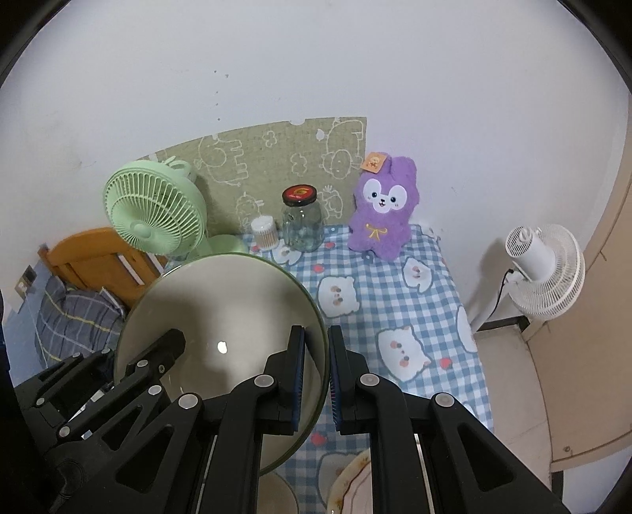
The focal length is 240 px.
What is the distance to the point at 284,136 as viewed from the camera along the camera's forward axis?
1.463 ft

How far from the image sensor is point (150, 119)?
0.376 meters

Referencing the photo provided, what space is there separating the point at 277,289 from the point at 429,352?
34.3 centimetres

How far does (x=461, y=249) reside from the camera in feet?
2.159

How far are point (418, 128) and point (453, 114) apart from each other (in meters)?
0.093

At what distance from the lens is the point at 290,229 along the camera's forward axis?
0.508 meters

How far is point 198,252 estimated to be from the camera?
525 millimetres

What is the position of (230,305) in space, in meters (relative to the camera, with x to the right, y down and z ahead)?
(-0.055, 0.022, 0.153)

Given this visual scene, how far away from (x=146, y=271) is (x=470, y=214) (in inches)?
41.23

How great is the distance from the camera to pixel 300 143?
459 millimetres

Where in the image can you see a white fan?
(545,269)

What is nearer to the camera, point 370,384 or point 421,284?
point 370,384

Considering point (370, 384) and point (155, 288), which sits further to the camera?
point (155, 288)

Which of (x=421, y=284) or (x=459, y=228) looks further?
(x=459, y=228)

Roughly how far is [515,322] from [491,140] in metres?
1.166

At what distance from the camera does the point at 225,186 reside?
0.531 meters

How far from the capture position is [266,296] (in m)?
0.142

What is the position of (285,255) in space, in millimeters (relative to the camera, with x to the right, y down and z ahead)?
(-67, -38, 560)
